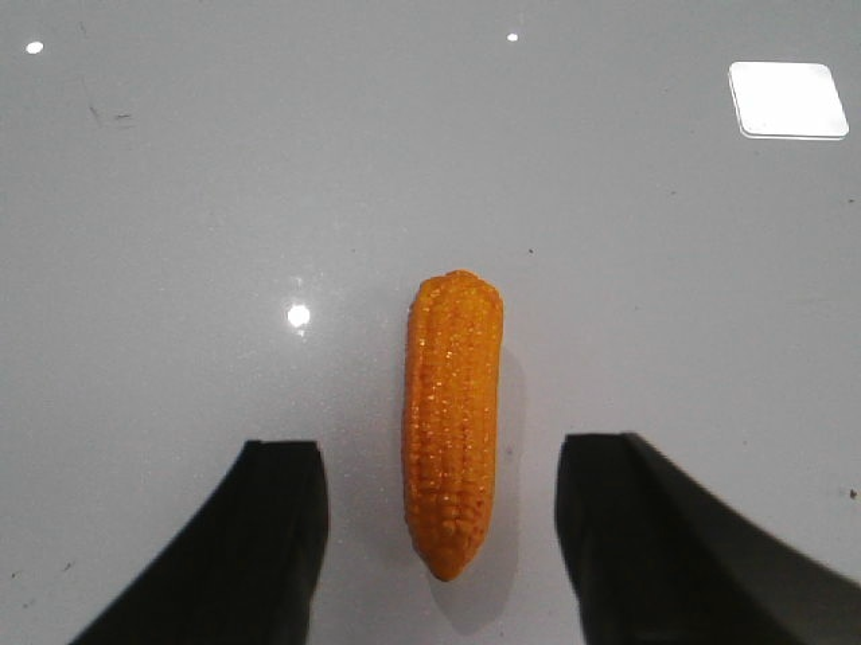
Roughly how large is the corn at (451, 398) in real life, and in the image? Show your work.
Actual size ≈ 13.4 cm
Endpoints: (442, 579), (458, 271)
Size in the image = √((458 - 442)² + (579 - 271)²) = 308 px
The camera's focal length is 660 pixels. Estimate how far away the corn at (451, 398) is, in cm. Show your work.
Distance = focal length × actual size / size in the image = 660 × 13.4 / 308 = 28.7 cm
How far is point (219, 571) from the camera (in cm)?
8.1
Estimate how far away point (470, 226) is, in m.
0.376
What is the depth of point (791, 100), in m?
0.422
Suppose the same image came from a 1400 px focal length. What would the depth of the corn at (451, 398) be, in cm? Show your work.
Distance = focal length × actual size / size in the image = 1400 × 13.4 / 308 = 60.9 cm
